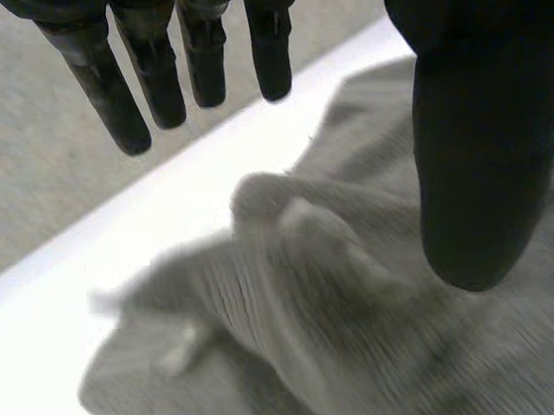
Q: i need the depth for pixel (267,114)
[cm]
A: 71.9
Q: For this image, determine the depth of pixel (19,250). [cm]
A: 69.2
Q: Depth reading at pixel (22,303), in cm?
A: 54.2
Q: What's the depth of pixel (87,126) in this frame, in cm?
A: 68.4
Q: How far away does pixel (240,87) sit from the point where this was shot, in cm?
A: 77.7
Q: depth of pixel (137,100)
[cm]
A: 70.1
